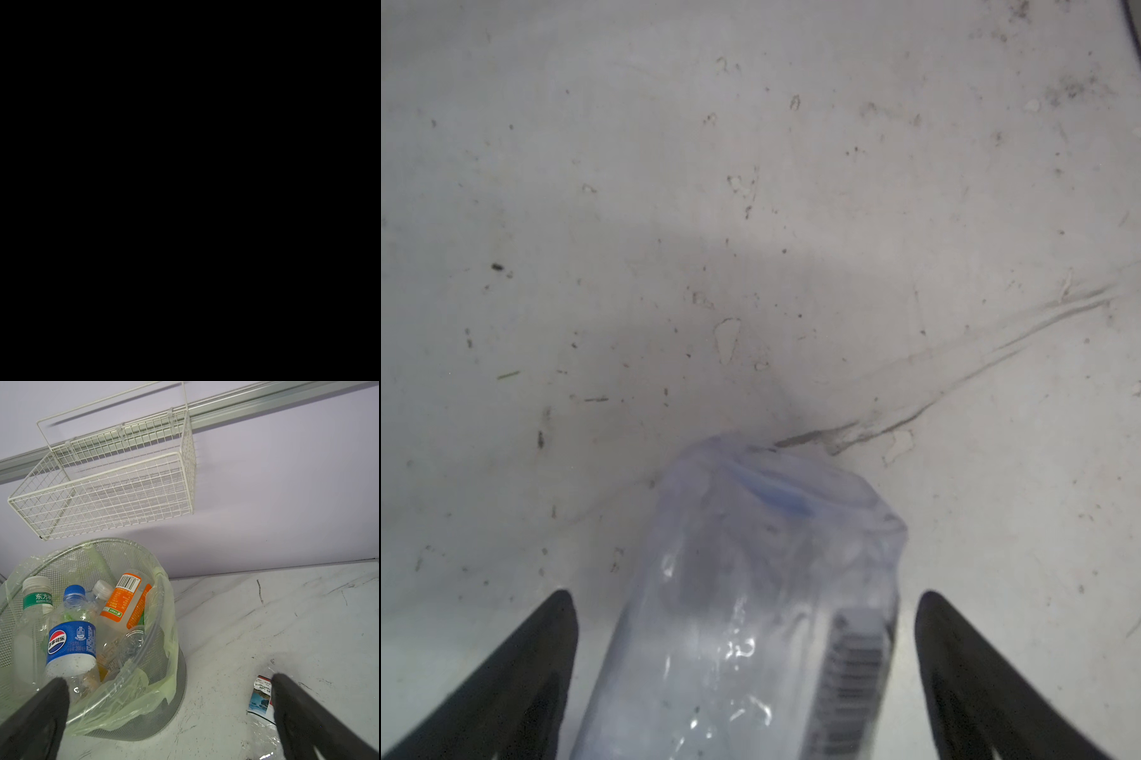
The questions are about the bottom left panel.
1. How far to go forward till I'm level with the Pepsi bottle at (x=69, y=640)? No need to be exact. Reply in plain English.
124 mm ahead.
2. Work out how far left or right the orange label at (x=126, y=598) is from the claw. No need to be exact. Reply in plain English.
It's 63 mm left.
3. Compute the depth of the orange label at (x=126, y=598) in camera coordinates. No need to be exact. Reply in plain English.
Roughly 327 mm from the viewpoint.
4. Give me the fingertip distance to the green label at (x=36, y=598). No need to be exact. Reply in plain English.
Close to 301 mm.
5. Lateral offset, tool tip to the Pepsi bottle at (x=69, y=640)? No need to be exact. Reply in plain English.
For the Pepsi bottle at (x=69, y=640): 115 mm left.
